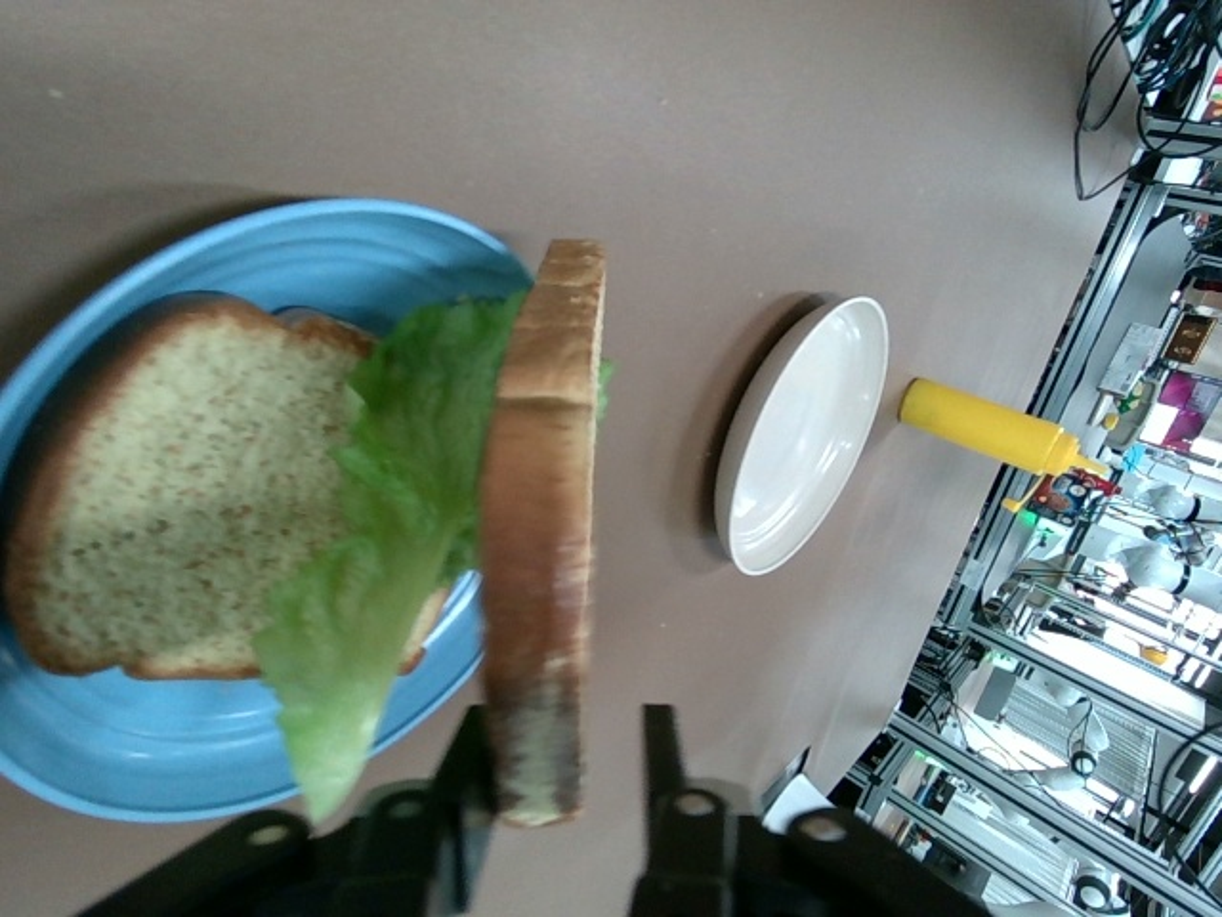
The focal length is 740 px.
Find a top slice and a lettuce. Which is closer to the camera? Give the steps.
Top slice: pixel (541, 518), depth ≈ 10.4 cm
Lettuce: pixel (373, 554), depth ≈ 20.6 cm
Depths: 10.4 < 20.6
Closer: top slice
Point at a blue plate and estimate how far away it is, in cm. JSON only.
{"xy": [117, 763], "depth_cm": 21.0}
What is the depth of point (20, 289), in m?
0.17
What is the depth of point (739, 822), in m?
0.12
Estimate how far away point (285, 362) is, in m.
0.20
